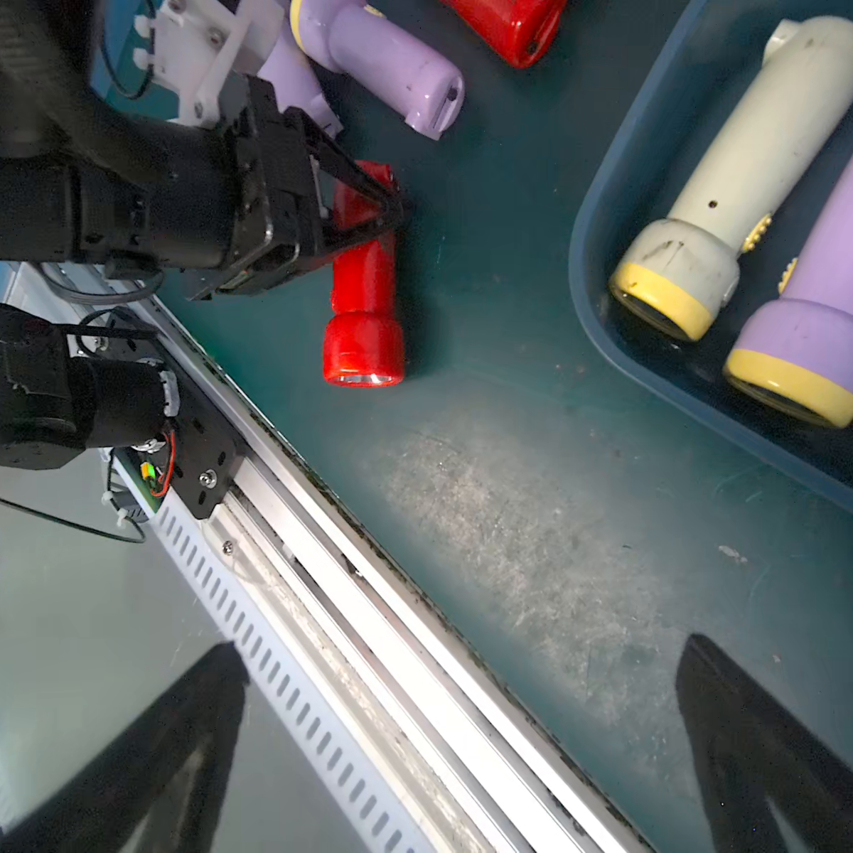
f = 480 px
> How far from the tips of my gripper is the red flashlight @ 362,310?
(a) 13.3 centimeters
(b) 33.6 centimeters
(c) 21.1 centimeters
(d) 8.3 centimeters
c
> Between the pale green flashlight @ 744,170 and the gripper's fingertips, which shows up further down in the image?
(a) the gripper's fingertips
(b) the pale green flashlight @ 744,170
a
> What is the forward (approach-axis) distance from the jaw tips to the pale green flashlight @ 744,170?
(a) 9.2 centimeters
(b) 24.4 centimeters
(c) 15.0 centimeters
c
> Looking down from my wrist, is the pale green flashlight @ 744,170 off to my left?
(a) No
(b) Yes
a
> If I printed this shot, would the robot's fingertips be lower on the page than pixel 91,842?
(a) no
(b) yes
a
